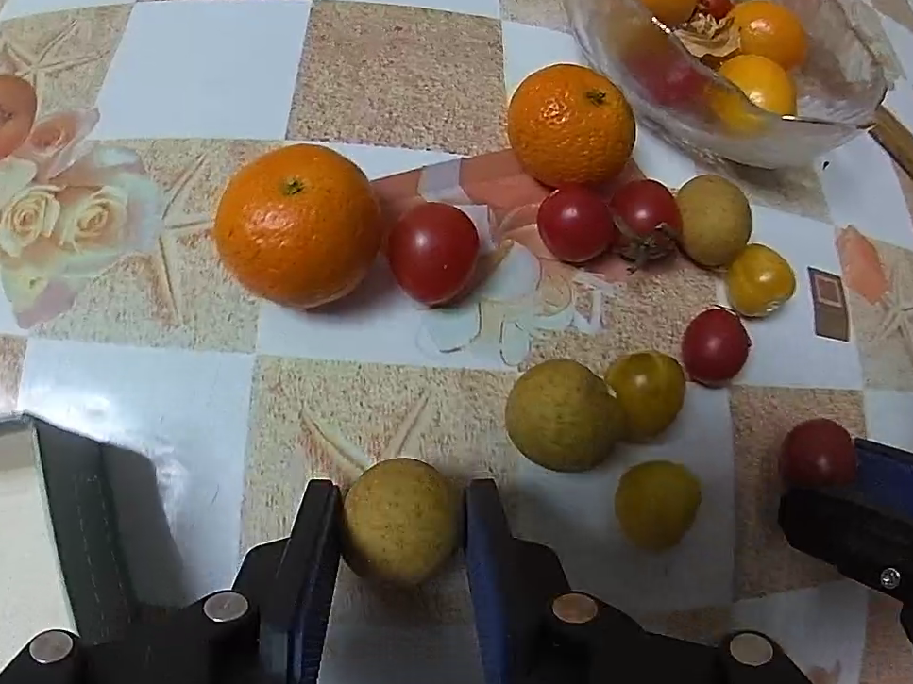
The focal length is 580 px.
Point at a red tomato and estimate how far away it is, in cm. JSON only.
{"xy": [431, 245], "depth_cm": 13.4}
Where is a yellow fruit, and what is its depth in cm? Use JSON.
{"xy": [656, 501], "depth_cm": 12.3}
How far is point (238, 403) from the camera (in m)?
0.138
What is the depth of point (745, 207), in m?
0.143
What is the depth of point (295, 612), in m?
0.078
